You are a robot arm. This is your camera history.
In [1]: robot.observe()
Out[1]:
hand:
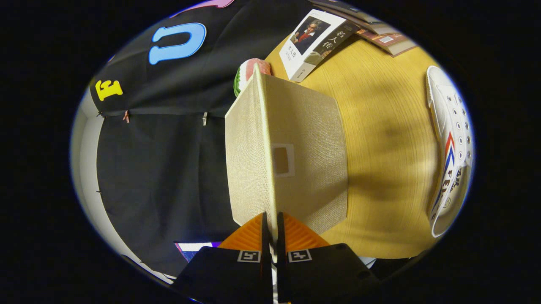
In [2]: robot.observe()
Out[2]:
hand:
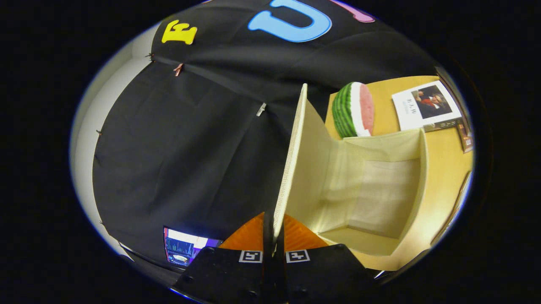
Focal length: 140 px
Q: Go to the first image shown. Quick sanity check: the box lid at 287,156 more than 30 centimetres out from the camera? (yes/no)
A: no
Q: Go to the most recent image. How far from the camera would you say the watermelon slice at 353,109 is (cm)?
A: I'd say 38.6 centimetres.
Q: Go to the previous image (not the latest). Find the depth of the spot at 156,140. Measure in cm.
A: 76.1 centimetres.
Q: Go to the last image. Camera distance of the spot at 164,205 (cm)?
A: About 63.6 centimetres from the camera.
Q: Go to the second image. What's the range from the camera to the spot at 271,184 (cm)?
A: The camera is 102.3 centimetres from the spot at 271,184.
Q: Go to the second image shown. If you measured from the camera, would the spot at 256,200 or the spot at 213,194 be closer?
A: The spot at 213,194 is nearer the lens.
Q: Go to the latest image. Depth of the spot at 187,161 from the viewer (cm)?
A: Depth: 73.7 centimetres.
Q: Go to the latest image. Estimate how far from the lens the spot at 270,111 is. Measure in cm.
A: Roughly 101.1 centimetres.
